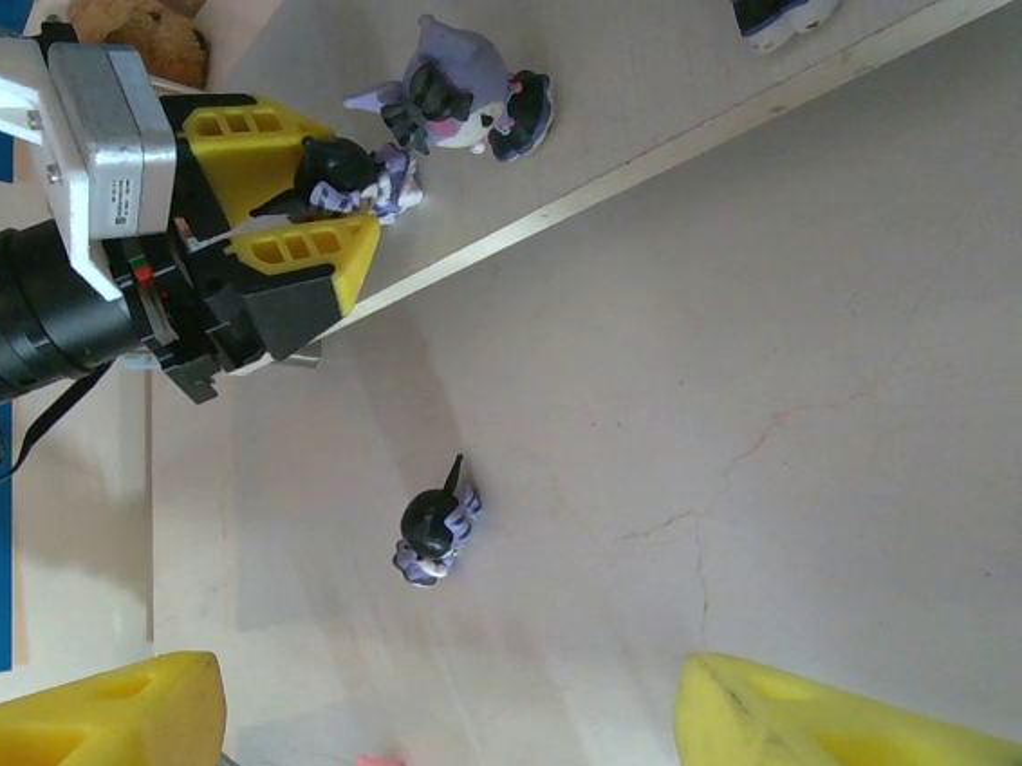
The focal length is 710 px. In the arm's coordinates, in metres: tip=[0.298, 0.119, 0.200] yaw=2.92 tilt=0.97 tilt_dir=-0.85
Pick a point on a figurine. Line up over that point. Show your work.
Figurine: pixel (457, 98)
Going straight down, the gripper lands at: (922, 563)
Error right in the picture ≈ -0.089 m
Error up in the picture ≈ 0.142 m
Picture right, in the arm's axes = (cos(yaw), sin(yaw)) = (cos(2.92), sin(2.92)) = (-0.976, 0.220)
Picture up, in the arm's axes = (-sin(yaw), cos(yaw)) = (-0.220, -0.976)
Move = error right * picture right + error up * picture up = -0.089 * (-0.976, 0.220) + 0.142 * (-0.220, -0.976) = (0.056, -0.158) m
Target = tip + move = (0.298, 0.119) + (0.056, -0.158) = (0.354, -0.039) m
Length of the move = sqrt(0.056^2 + (-0.158)^2) = 0.168 m
Lined up to begin with (within 0.02 m)? 0.168 >= 0.02, so no
